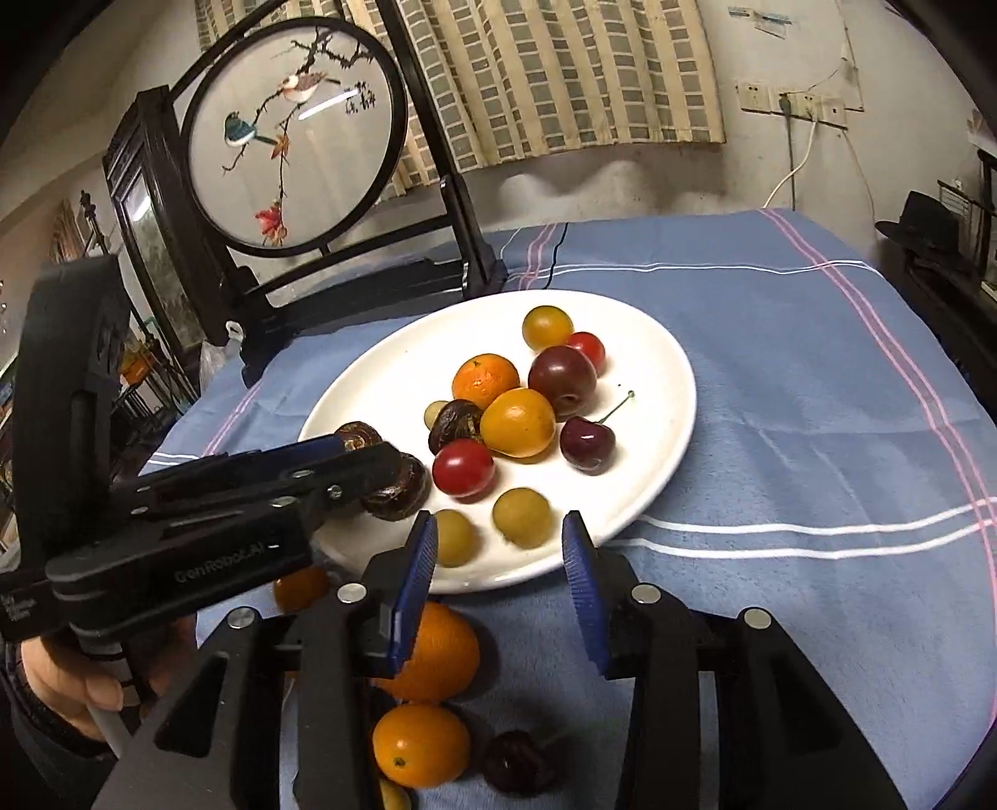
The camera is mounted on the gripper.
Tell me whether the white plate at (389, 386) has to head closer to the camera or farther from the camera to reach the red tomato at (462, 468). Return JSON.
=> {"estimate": "closer"}
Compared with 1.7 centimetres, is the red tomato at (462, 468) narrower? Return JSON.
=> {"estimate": false}
